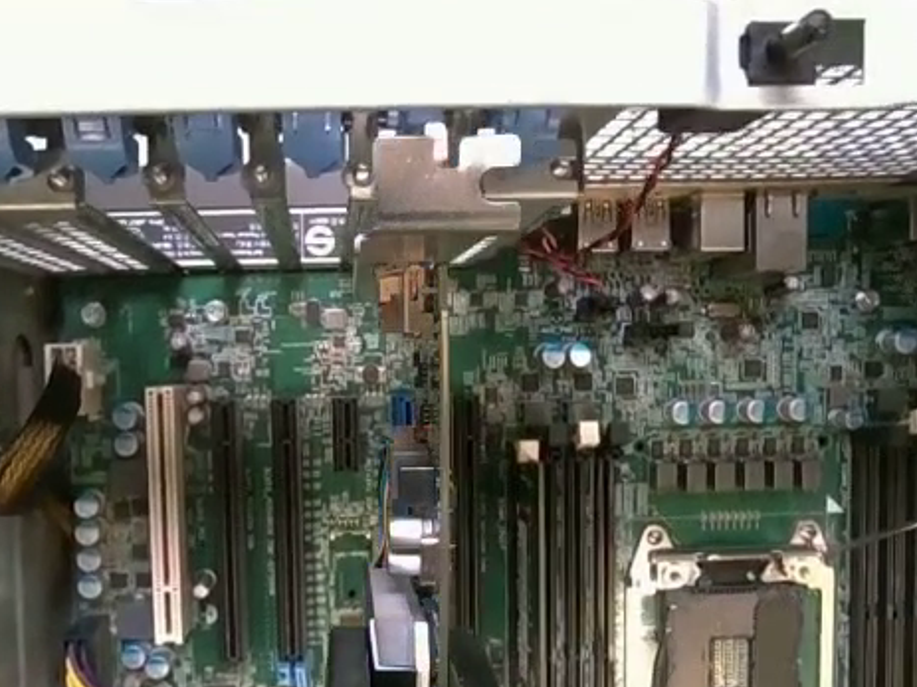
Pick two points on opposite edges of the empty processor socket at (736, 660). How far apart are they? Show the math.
True span ≈ 5.0 cm
Edges: (663, 657), (799, 663)
Span in pixels = √((799 − 663)² + (663 − 657)²) = 136 px
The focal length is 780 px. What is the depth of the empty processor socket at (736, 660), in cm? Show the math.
Distance from the camera = focal length × true span ÷ span in pixels = 780 × 5.0 ÷ 136 = 28.7 cm
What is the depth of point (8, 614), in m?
0.232
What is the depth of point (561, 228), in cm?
25.5
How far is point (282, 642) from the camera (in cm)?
26.9
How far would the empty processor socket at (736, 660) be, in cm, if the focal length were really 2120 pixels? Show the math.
Distance from the camera = focal length × true span ÷ span in pixels = 2120 × 5.0 ÷ 136 = 77.9 cm
